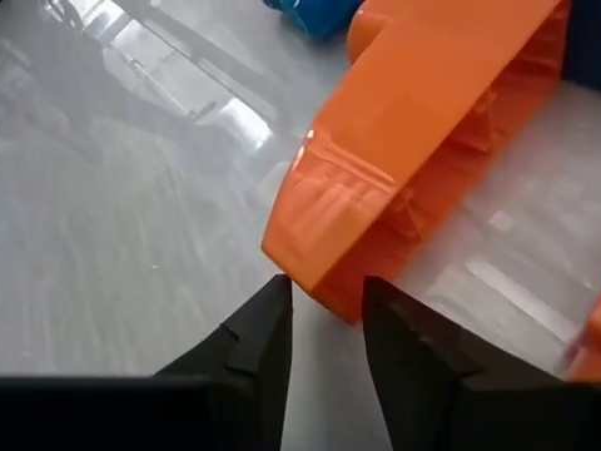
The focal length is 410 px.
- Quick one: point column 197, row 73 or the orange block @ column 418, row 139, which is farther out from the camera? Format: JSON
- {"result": "point column 197, row 73"}
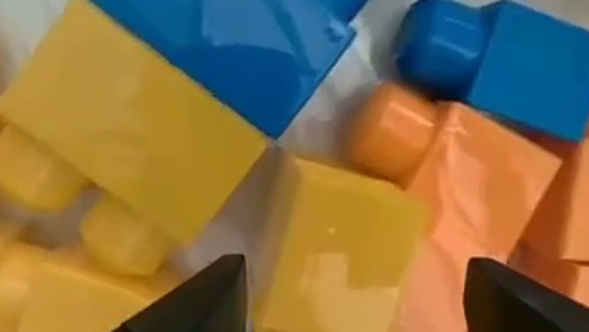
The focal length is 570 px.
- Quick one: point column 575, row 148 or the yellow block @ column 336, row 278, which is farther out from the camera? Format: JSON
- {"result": "point column 575, row 148"}
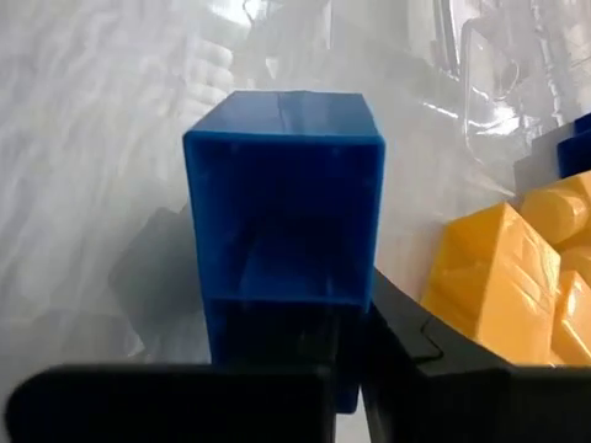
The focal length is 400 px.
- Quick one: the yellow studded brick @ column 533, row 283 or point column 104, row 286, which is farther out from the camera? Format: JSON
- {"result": "yellow studded brick @ column 533, row 283"}
